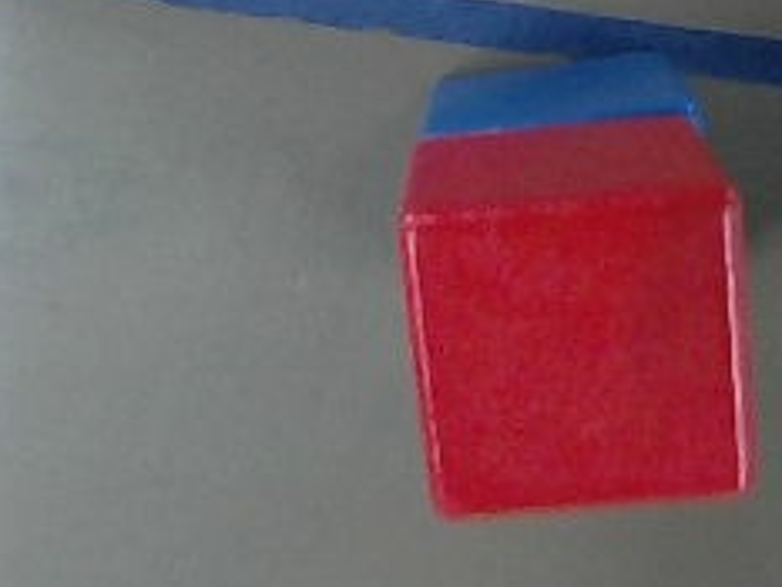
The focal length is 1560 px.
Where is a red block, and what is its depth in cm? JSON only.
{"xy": [572, 249], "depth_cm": 22.5}
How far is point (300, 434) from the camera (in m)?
0.336
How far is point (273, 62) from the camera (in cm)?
31.8
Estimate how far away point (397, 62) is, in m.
0.318
